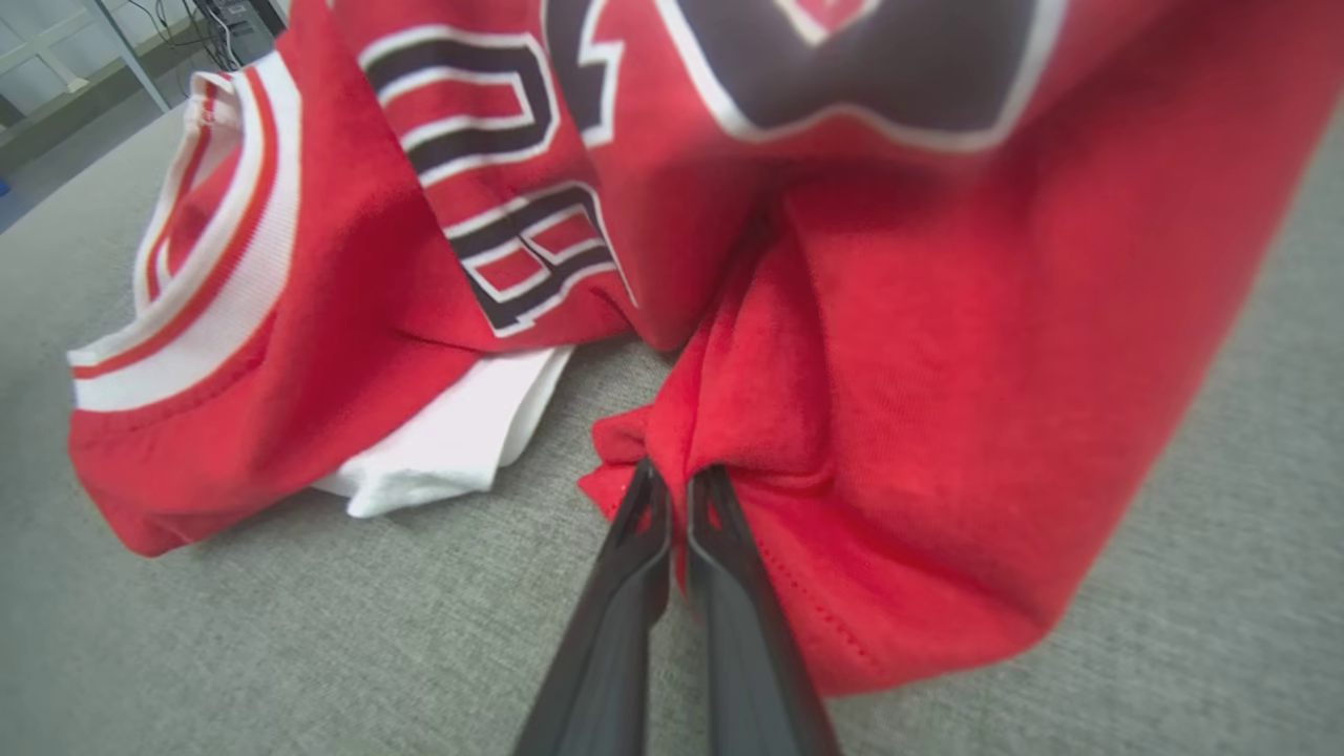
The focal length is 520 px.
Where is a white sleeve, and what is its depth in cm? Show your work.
Pixel: (441, 455)
Edge pixels: (359, 517), (563, 366)
Size in the image = sqrt((563 - 359)^2 + (517 - 366)^2) = 254 px
Physical size: about 5.6 cm
Distance from the camera = focal length * physical size / size in the image = 520 * 5.6 / 254 = 11.5 cm
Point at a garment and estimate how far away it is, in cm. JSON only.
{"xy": [926, 203], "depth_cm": 6.9}
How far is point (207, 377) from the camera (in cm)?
11.5
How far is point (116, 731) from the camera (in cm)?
12.2
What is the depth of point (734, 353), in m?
0.093
